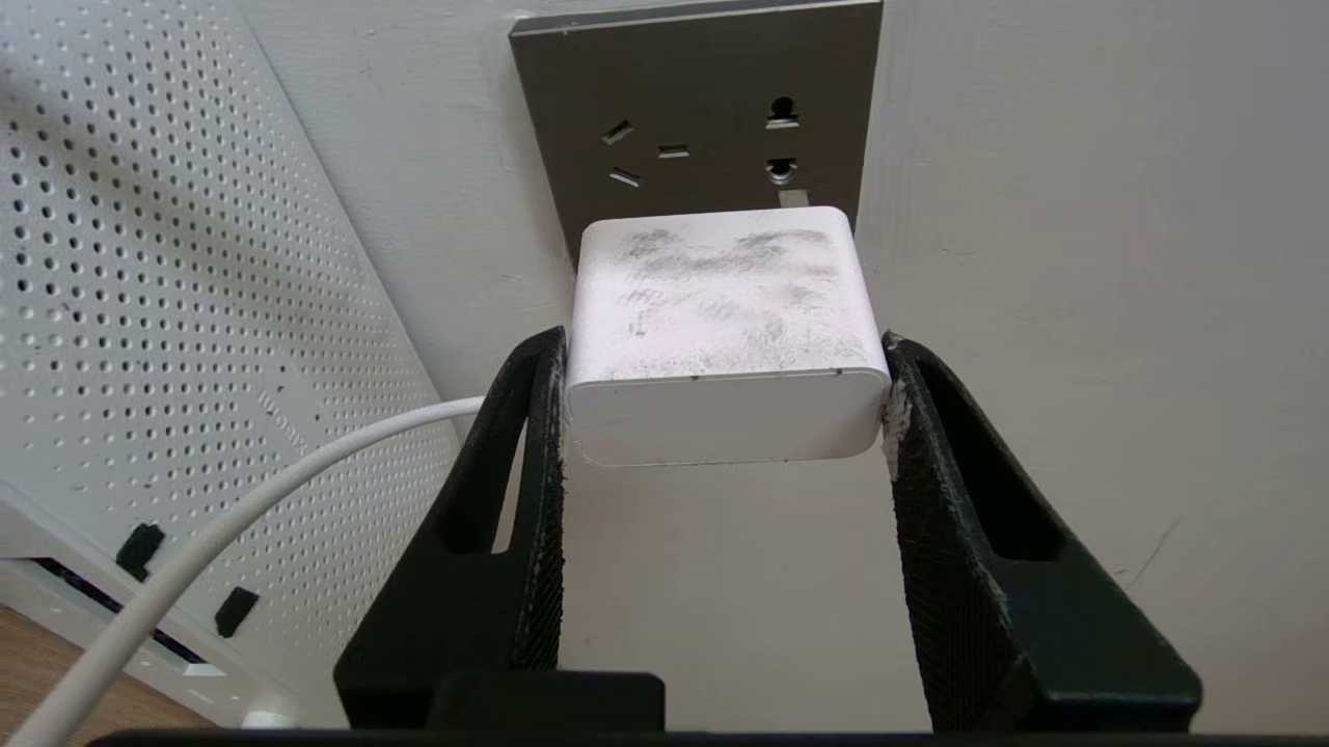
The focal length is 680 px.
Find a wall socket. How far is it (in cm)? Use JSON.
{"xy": [707, 113], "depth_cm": 15.8}
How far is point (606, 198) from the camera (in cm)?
17.6
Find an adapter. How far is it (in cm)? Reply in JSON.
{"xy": [727, 333], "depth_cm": 12.8}
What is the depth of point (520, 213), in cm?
19.2
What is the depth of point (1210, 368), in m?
0.233
